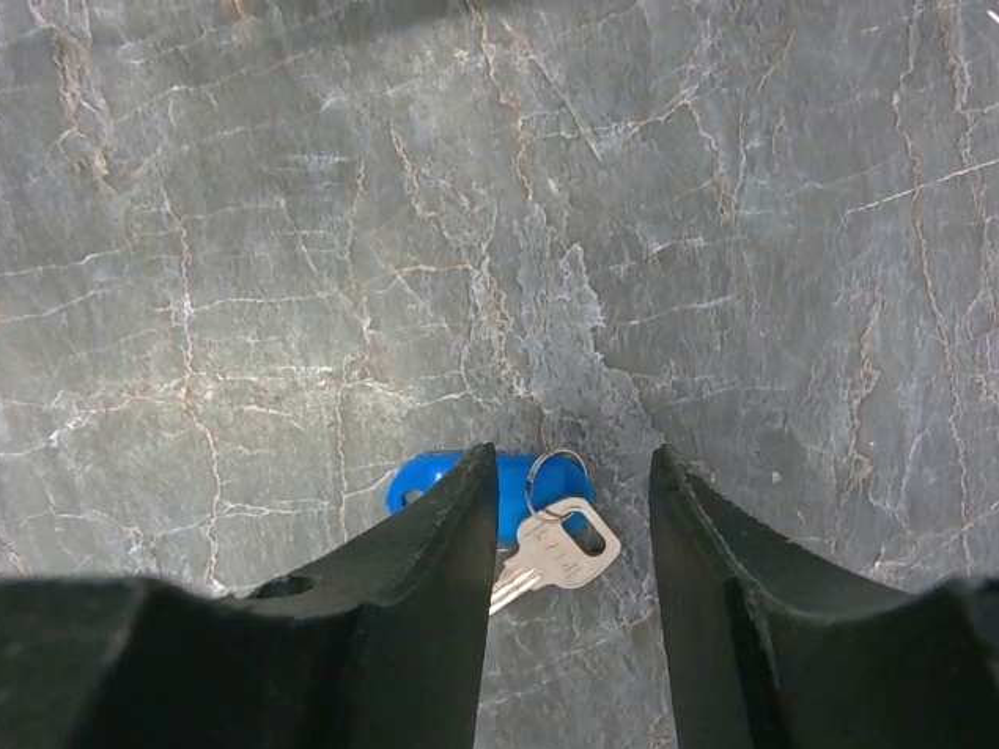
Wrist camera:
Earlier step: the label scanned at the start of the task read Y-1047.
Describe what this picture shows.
A metal key on a ring with a blue tag lies on a grey veined surface, with two dark gripper fingers reaching in from the bottom of the view.
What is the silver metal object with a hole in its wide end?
It is a key.
Am I, at my fingertips, closer than 10 millimetres to the keys @ (559, 549)? (yes/no)
no
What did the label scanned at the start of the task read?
The label read Y-1047.
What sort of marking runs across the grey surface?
Thin pale and brownish veins
